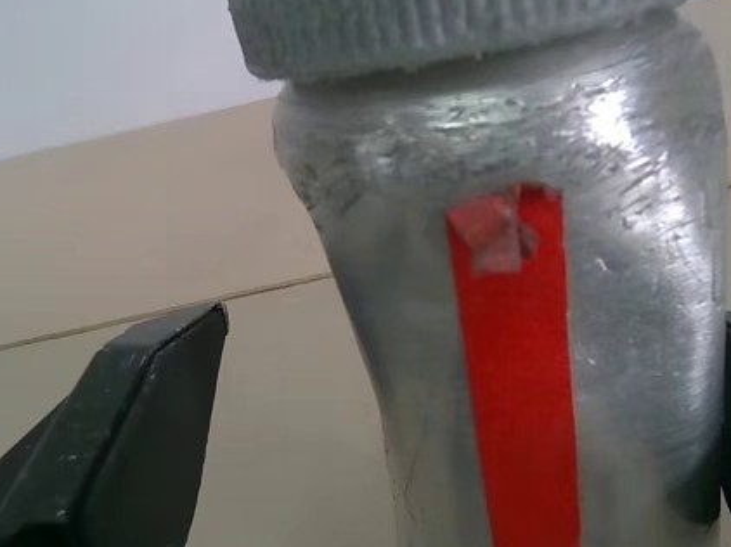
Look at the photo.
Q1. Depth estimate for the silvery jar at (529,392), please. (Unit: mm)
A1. 61 mm

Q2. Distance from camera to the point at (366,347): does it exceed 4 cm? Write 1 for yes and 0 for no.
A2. 1

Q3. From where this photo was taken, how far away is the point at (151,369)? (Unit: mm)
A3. 73 mm

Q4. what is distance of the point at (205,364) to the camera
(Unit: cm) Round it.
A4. 9 cm

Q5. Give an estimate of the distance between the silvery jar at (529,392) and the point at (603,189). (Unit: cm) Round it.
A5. 2 cm

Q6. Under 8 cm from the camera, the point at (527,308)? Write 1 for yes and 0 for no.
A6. 1

